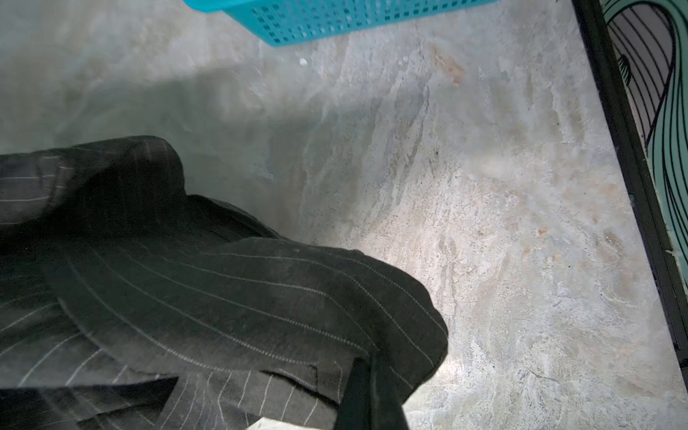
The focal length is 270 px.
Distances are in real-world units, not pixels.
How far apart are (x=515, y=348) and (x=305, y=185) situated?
0.279 metres

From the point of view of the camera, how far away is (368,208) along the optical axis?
0.301 metres

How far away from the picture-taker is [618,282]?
250 mm

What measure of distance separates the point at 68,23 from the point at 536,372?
2.275 feet

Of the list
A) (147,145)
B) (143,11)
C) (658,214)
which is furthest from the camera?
(143,11)

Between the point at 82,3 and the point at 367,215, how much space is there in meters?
0.465

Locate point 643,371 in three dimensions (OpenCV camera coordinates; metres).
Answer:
(0.301, 0.148, 0.240)

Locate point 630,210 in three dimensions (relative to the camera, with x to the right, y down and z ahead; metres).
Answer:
(0.302, -0.004, 0.253)

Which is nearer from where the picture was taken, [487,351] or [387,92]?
[487,351]

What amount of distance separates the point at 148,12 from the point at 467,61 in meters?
0.409

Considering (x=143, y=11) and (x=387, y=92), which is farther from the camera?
(x=143, y=11)

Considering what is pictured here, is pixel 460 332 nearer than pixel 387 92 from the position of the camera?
Yes

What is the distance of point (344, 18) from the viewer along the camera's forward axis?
0.938 feet

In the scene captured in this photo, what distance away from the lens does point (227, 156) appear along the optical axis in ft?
1.099

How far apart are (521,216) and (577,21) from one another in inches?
8.64

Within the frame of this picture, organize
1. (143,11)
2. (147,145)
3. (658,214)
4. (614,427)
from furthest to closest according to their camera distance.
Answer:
(143,11), (658,214), (614,427), (147,145)

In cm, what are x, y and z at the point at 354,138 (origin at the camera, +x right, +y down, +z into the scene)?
(1.4, -8.3, 31.0)

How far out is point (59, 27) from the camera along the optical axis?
390 millimetres

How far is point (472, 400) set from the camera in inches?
10.48

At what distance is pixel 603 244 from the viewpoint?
10.06 inches

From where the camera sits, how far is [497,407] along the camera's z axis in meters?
0.262

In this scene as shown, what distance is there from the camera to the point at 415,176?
29.4cm

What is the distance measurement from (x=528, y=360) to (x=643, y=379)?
11.2cm
